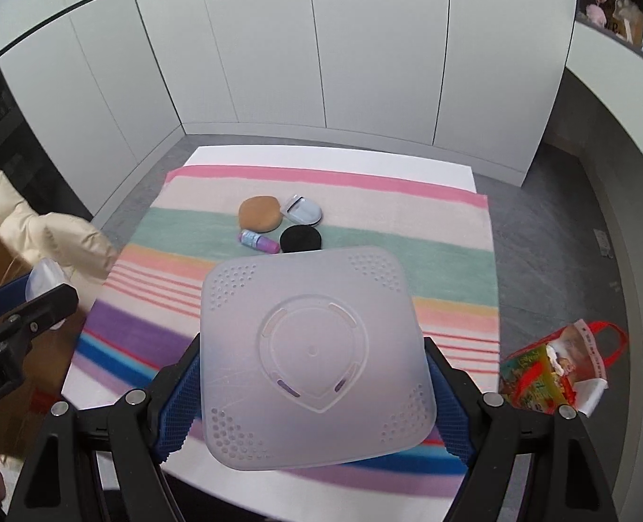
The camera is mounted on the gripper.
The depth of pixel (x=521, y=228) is 931 mm.
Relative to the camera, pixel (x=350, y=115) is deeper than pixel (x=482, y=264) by 765 mm.
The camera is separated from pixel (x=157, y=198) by 462 mm.
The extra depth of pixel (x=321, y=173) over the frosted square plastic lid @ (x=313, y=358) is 343 mm.
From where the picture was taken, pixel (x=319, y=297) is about 123 mm away.
